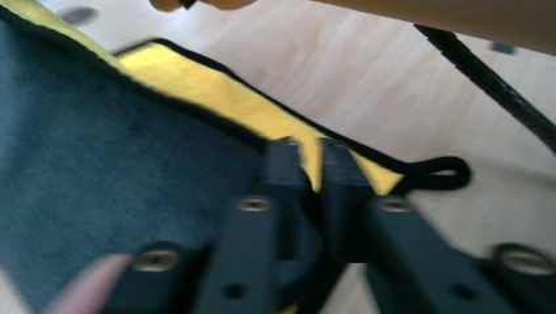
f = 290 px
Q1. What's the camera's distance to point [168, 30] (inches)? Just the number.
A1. 12.9

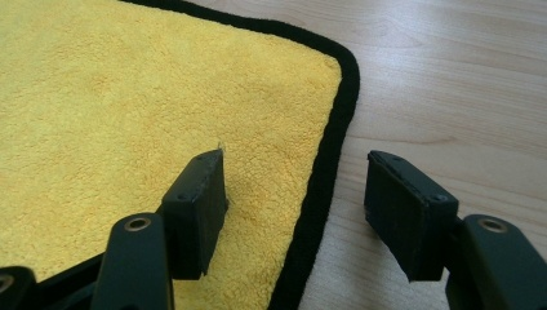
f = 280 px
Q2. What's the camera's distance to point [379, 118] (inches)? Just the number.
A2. 5.2

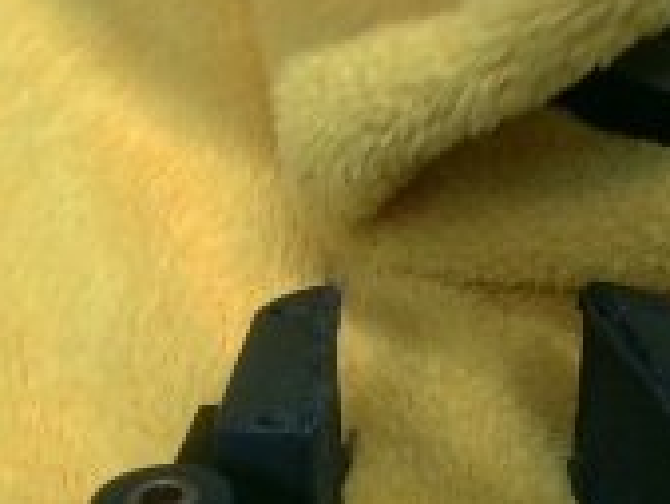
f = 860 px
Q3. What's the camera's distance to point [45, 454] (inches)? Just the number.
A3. 4.0

